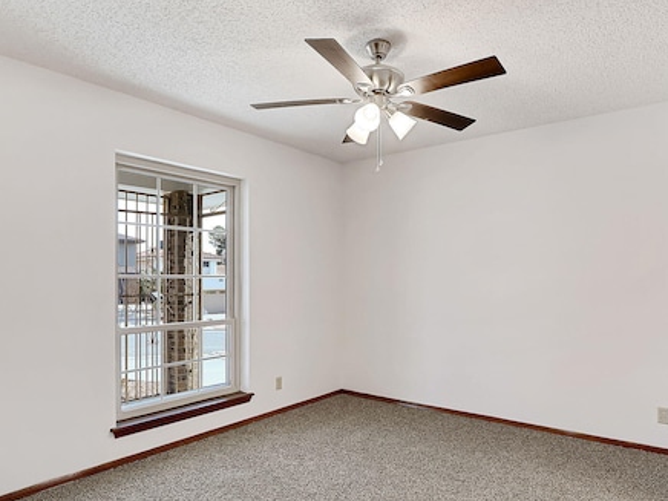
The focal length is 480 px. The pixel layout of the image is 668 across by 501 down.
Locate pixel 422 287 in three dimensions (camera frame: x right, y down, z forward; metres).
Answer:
(0.84, 0.36, 4.56)

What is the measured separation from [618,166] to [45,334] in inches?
157

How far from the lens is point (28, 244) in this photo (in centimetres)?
286

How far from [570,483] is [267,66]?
120 inches

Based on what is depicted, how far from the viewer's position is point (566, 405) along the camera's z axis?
367 centimetres

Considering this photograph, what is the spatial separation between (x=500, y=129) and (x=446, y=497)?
9.35 feet

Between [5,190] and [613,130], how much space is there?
4008 millimetres

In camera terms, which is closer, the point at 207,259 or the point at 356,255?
the point at 207,259

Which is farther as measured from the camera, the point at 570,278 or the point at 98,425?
the point at 570,278

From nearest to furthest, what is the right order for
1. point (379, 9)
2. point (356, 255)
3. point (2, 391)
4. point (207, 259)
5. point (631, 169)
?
point (379, 9) < point (2, 391) < point (631, 169) < point (207, 259) < point (356, 255)

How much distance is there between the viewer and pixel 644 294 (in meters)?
3.34

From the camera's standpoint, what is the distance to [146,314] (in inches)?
142

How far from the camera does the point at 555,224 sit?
3.78 metres

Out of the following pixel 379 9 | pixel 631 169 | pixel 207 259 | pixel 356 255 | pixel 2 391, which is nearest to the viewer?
pixel 379 9

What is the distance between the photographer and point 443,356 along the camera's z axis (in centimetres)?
438

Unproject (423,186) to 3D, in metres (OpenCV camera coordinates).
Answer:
(0.85, -0.60, 4.57)

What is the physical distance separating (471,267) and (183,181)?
8.28 ft

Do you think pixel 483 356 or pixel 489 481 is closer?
pixel 489 481

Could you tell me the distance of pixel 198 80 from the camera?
3101 millimetres

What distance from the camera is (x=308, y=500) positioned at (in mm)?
2657

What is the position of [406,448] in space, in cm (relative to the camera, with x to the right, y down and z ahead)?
(53, 144, 344)

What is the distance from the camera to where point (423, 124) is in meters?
3.89

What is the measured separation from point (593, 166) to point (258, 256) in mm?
2802
